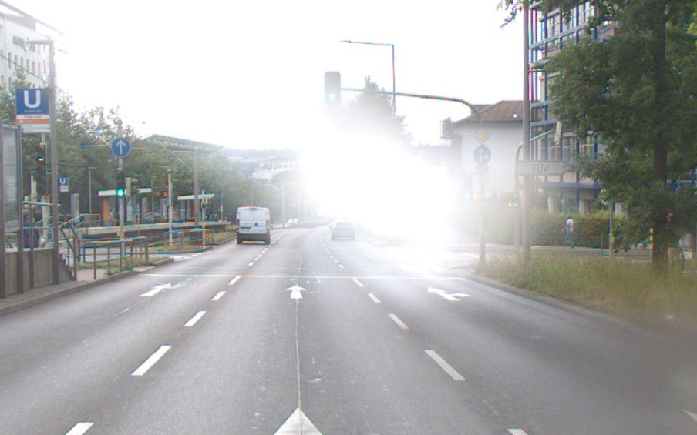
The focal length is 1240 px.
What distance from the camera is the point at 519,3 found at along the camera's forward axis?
21.8 meters

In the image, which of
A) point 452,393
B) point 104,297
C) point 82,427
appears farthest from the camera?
point 104,297

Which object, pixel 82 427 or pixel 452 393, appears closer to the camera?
pixel 82 427

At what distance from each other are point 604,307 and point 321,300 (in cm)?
548

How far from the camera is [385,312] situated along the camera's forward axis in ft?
68.6

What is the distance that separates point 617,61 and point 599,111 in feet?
3.73

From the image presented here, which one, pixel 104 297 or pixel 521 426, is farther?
pixel 104 297

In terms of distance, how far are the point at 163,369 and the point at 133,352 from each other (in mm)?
1711

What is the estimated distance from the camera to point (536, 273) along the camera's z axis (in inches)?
1097

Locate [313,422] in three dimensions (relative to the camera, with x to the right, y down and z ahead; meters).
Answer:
(-0.27, 1.48, 9.43)

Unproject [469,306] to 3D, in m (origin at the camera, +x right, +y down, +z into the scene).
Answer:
(2.20, 1.52, 22.53)

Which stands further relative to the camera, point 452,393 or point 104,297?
point 104,297

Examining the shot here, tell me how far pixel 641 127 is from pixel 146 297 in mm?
9601

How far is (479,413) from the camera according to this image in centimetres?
1006

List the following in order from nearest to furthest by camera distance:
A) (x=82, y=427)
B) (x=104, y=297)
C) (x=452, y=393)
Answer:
1. (x=82, y=427)
2. (x=452, y=393)
3. (x=104, y=297)

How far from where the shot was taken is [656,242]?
73.7ft

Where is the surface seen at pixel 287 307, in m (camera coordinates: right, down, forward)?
(-1.08, 1.51, 21.88)

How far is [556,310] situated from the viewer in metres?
21.5

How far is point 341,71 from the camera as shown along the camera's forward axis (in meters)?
40.3

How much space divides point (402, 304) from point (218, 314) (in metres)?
4.29

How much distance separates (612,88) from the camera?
72.9ft

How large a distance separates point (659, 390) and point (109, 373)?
524cm

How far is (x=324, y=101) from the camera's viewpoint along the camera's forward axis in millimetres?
40183
